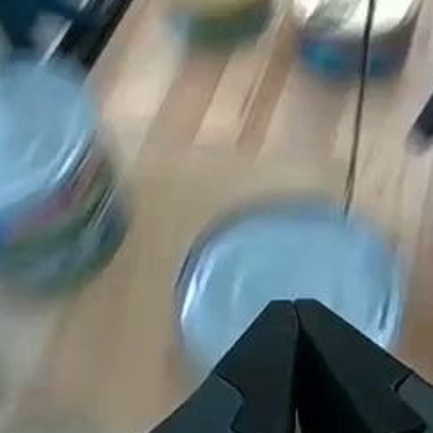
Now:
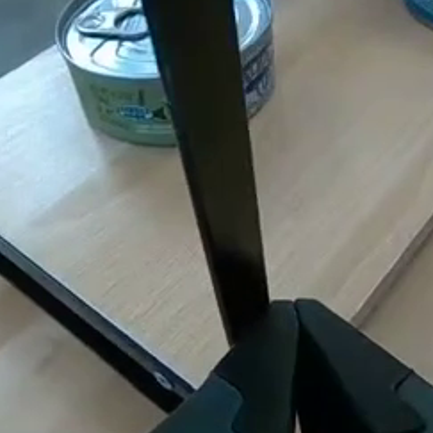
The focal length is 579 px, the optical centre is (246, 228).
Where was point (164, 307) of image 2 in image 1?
out of view
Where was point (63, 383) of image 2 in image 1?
out of view
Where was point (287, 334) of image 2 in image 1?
on the gripper
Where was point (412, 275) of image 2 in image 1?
out of view
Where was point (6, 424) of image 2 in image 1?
out of view
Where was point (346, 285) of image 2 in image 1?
out of view
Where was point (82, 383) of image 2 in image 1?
out of view
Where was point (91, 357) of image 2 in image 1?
out of view
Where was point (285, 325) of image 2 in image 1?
on the gripper
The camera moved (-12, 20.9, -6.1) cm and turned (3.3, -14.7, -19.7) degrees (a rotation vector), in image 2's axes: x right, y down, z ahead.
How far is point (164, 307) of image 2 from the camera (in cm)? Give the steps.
In image 1: out of view, so can't triangulate
Estimated depth ≈ 18.0 cm
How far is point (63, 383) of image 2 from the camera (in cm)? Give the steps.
In image 1: out of view, so can't triangulate
Estimated depth ≈ 21.4 cm
